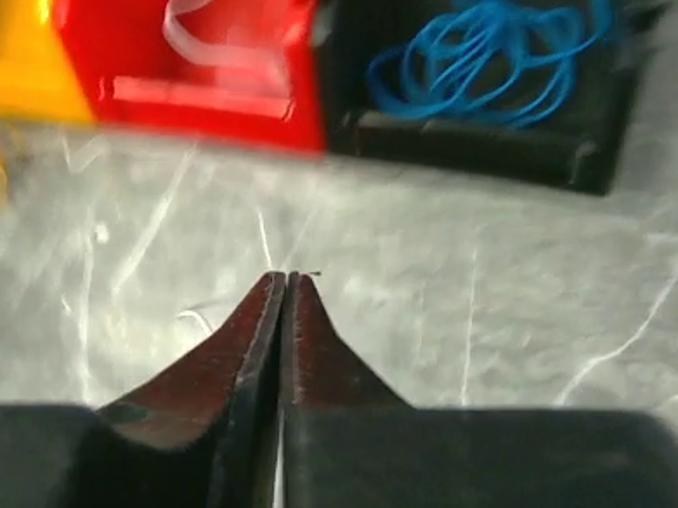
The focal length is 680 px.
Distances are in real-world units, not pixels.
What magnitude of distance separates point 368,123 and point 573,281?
11.6 cm

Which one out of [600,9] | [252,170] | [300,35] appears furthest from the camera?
[252,170]

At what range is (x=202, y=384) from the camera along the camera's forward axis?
0.279 ft

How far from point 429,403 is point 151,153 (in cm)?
19.1

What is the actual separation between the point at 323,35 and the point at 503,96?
9.4 centimetres

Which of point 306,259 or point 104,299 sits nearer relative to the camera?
point 306,259

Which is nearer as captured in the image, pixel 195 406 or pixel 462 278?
pixel 195 406

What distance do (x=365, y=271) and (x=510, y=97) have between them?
10.5 centimetres

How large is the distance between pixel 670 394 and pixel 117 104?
0.279 m

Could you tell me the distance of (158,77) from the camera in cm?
35.1

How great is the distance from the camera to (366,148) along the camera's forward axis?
0.293m

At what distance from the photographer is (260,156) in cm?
34.3

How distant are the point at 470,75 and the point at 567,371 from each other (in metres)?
0.137

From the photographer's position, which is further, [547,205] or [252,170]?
[252,170]

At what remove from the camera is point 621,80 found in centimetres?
23.2

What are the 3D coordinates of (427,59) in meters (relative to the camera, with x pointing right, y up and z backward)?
(0.040, 0.088, -0.305)

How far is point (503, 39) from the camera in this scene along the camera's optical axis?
293 mm

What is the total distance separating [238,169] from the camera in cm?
34.7

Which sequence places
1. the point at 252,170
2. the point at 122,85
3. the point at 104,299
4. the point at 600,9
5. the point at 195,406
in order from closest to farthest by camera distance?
the point at 195,406
the point at 600,9
the point at 122,85
the point at 252,170
the point at 104,299

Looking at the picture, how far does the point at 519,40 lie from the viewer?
291 mm

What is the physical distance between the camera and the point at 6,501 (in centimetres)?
3.1

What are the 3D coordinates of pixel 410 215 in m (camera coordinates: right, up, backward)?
(0.034, 0.019, -0.325)

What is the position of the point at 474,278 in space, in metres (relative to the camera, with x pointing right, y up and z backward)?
(0.062, -0.011, -0.318)
